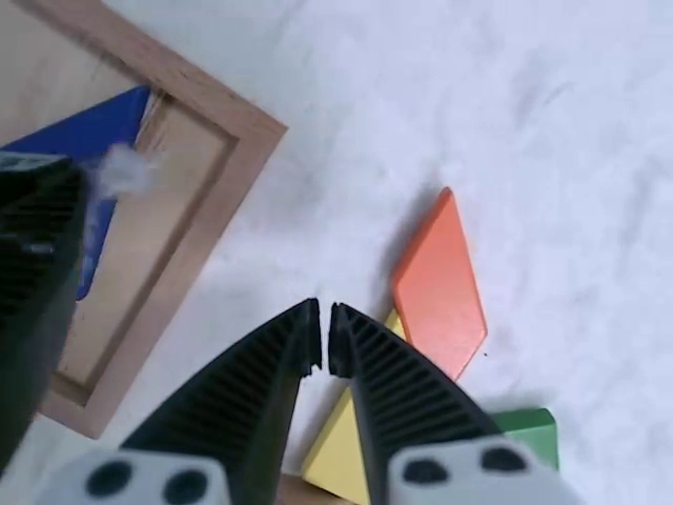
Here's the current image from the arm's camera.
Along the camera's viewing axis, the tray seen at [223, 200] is 14.0 cm out.
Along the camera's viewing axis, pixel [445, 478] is 7.3 cm out.
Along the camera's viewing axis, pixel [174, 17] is 13.3 cm out.
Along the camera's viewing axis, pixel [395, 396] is 9.3 cm out.
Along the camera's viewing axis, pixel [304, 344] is 11.4 cm out.
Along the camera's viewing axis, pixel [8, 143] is 13.7 cm out.
